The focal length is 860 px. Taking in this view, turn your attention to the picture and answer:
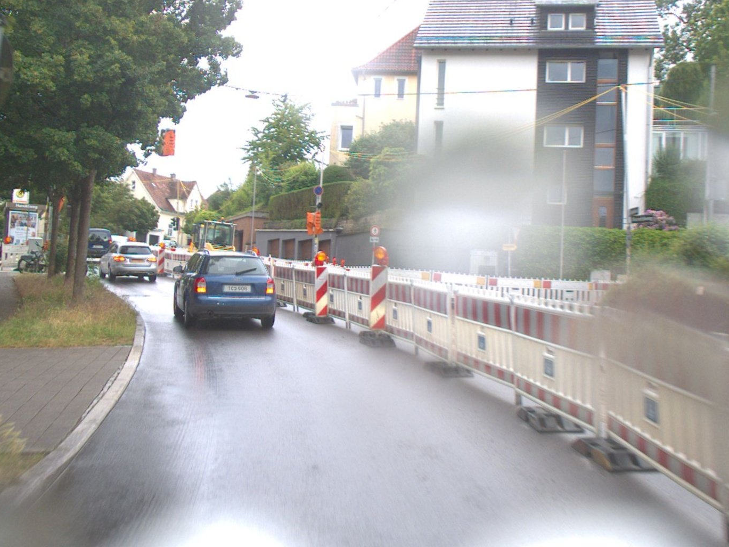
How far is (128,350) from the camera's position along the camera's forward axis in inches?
492

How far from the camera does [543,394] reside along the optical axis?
322 inches

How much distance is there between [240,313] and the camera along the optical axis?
51.6 feet

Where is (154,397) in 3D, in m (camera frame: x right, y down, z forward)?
(-2.14, 1.20, 8.86)

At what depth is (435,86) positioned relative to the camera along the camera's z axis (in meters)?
39.4

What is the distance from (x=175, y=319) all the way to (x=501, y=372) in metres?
10.2

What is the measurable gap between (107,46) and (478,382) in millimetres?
9523

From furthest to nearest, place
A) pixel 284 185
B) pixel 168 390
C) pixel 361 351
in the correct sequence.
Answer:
pixel 284 185
pixel 361 351
pixel 168 390

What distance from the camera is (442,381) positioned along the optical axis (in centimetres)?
1039

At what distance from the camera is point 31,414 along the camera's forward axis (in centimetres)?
774

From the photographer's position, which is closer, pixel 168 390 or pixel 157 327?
pixel 168 390

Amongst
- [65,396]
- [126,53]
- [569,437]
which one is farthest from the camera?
[126,53]

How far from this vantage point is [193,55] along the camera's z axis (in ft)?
58.8

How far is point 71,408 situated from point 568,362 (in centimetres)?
450

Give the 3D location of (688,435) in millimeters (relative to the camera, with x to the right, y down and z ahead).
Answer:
(2023, 964, 5345)

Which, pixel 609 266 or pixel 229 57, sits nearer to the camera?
pixel 229 57

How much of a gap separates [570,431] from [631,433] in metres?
1.08

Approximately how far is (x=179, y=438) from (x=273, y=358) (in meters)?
5.20

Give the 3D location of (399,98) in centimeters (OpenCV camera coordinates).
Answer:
(231, -1108, 5679)

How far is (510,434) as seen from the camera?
7.44 metres

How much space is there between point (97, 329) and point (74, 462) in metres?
8.56

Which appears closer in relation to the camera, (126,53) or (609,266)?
(126,53)

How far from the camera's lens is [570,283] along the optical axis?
3295 centimetres
